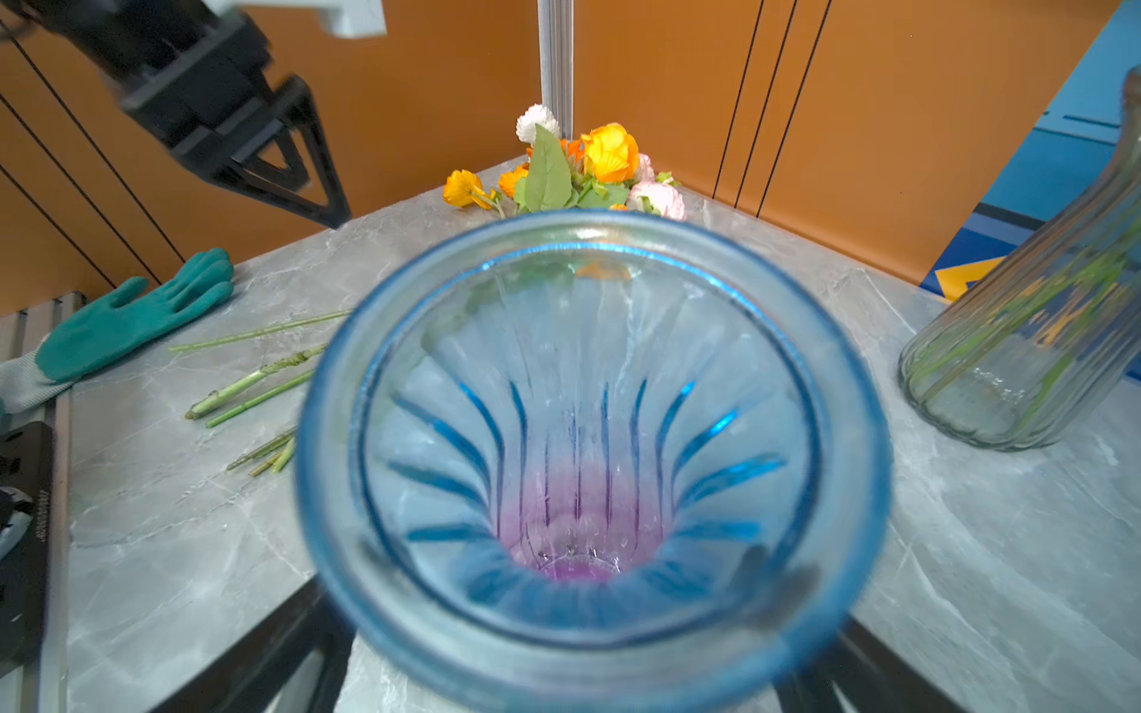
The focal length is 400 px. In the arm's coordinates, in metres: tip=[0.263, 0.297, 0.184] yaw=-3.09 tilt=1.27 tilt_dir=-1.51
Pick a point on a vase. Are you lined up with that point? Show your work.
Vase: pixel (1012, 365)
Going straight down, the gripper lands at: (569, 698)
Error right in the picture ≈ 0.309 m
Error up in the picture ≈ 0.160 m
Picture right, in the arm's axes = (cos(yaw), sin(yaw)) = (cos(-3.09), sin(-3.09)) = (-0.999, -0.052)
Picture up, in the arm's axes = (-sin(yaw), cos(yaw)) = (0.052, -0.999)
Move = error right × picture right + error up × picture up = 0.309 × (-0.999, -0.052) + 0.160 × (0.052, -0.999) = (-0.300, -0.176) m
New position = tip + move = (0.263, 0.297) + (-0.300, -0.176) = (-0.037, 0.121) m
Length of the move = √((-0.300)² + (-0.176)²) = 0.348 m
Lined up (within 0.02 m)? 0.348 ≥ 0.02, so no
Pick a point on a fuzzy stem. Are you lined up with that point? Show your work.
Fuzzy stem: pixel (322, 318)
Going straight down, the gripper lands at: (569, 698)
Error right in the picture ≈ -0.258 m
Error up in the picture ≈ 0.293 m
Picture right, in the arm's axes = (cos(yaw), sin(yaw)) = (cos(-3.09), sin(-3.09)) = (-0.999, -0.052)
Picture up, in the arm's axes = (-sin(yaw), cos(yaw)) = (0.052, -0.999)
Move = error right × picture right + error up × picture up = -0.258 × (-0.999, -0.052) + 0.293 × (0.052, -0.999) = (0.273, -0.279) m
New position = tip + move = (0.263, 0.297) + (0.273, -0.279) = (0.536, 0.018) m
Length of the move = √(0.273² + (-0.279)²) = 0.390 m
Lined up (within 0.02 m)? 0.390 ≥ 0.02, so no
